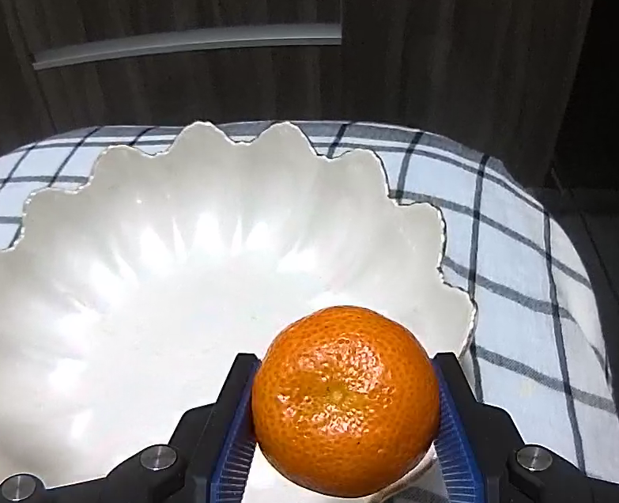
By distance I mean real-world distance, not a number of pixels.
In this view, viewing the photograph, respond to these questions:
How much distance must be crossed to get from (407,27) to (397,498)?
700 mm

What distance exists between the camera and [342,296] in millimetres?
286

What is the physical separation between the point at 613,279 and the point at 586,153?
0.217 metres

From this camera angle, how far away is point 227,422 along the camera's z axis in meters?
0.087

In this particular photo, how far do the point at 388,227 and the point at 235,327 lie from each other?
10.7cm

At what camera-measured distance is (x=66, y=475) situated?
0.706 ft

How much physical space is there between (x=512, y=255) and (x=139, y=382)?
0.250m

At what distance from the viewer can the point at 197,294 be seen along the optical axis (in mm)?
306

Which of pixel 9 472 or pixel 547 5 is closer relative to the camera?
pixel 9 472

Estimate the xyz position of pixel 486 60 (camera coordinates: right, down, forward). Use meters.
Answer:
(0.296, -0.323, 0.738)

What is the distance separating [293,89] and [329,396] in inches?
30.70

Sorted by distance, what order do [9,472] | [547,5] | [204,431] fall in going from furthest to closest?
[547,5] > [9,472] > [204,431]

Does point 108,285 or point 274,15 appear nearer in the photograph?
point 108,285

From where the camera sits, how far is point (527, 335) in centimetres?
26.6

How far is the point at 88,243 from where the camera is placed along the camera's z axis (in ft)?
1.004

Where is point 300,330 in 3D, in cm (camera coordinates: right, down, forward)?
(-0.2, 1.7, 10.6)

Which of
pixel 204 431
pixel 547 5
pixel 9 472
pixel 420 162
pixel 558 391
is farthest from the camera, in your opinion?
pixel 547 5

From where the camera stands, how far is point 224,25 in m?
0.727

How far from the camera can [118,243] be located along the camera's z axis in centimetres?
31.5

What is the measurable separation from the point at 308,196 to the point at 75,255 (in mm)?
162

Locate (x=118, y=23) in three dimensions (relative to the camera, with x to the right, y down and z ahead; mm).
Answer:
(-333, -385, 723)

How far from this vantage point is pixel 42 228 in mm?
287

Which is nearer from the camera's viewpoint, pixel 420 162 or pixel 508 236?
pixel 508 236
